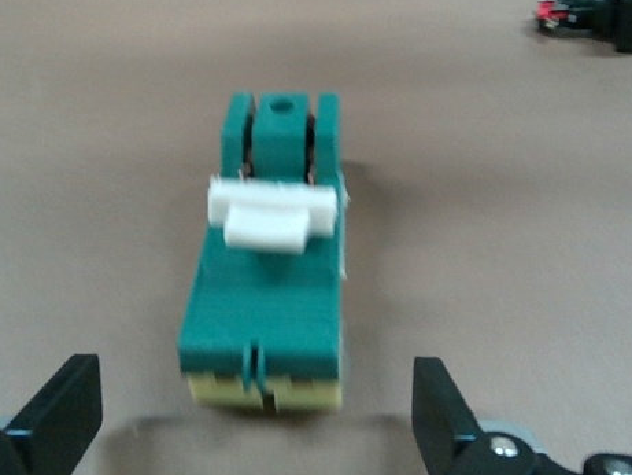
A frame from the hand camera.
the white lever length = 1.5 inches
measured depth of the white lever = 6.2 inches
